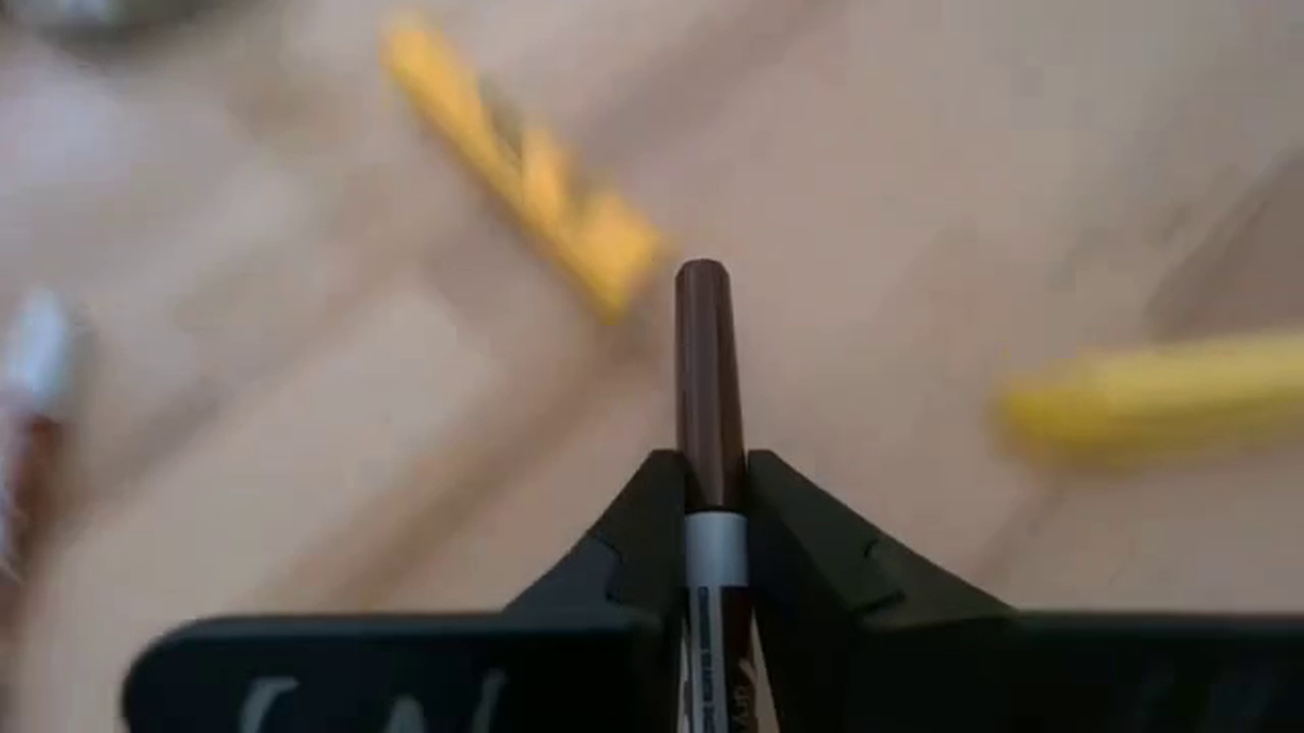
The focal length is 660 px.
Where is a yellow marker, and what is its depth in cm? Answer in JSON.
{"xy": [1125, 408], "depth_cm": 11.2}
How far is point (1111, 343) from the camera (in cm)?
12.7
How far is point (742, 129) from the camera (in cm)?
16.8
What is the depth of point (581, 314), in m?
0.147
